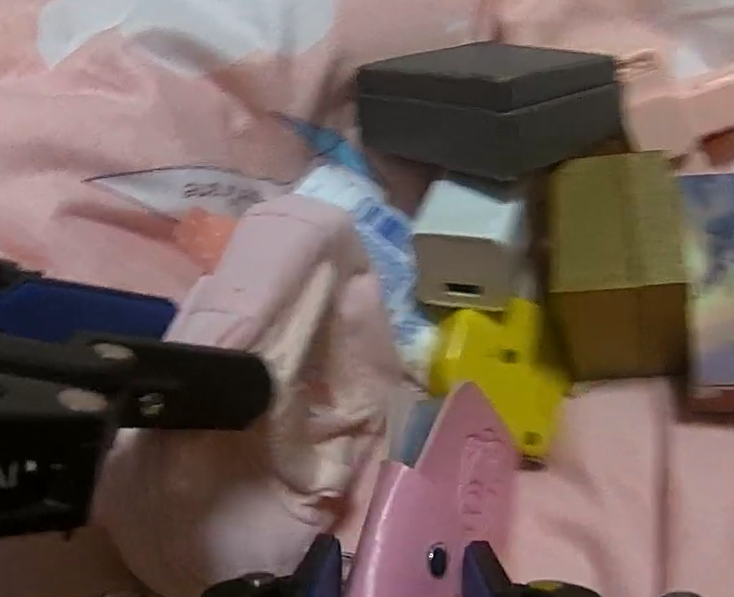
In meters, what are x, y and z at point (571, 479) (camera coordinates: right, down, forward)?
(0.072, 0.063, 0.207)

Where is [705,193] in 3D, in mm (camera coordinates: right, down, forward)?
(125, -44, 209)

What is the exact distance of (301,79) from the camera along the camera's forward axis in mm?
227

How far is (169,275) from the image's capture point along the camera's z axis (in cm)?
20.3

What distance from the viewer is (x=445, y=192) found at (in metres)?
0.214

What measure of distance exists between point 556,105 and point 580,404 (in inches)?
4.25

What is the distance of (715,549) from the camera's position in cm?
17.2

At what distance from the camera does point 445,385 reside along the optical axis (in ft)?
0.698

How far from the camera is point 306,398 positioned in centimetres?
16.4

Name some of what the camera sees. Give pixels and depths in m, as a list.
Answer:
- pink leather case (424, 539): 0.139 m

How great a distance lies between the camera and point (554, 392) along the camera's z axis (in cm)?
22.0

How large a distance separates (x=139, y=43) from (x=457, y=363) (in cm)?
16.6

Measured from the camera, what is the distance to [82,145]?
0.630 ft

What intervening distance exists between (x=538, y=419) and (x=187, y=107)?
166mm

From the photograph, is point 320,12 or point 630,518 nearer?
point 630,518

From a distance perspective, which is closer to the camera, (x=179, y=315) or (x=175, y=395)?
(x=175, y=395)

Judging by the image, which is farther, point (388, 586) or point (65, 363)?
point (388, 586)

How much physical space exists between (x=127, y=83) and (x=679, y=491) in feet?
0.780
